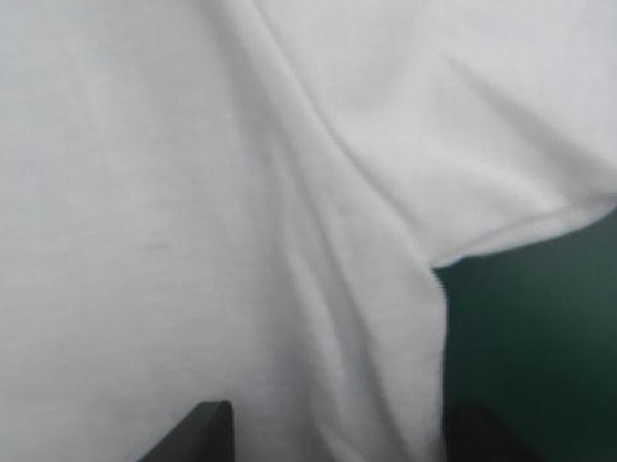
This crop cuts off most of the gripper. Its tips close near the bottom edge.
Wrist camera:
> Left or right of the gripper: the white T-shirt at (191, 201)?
left
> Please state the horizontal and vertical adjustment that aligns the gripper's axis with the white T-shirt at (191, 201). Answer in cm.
2.9 to the left, 4.4 up
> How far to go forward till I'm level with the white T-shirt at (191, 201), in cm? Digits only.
1.6
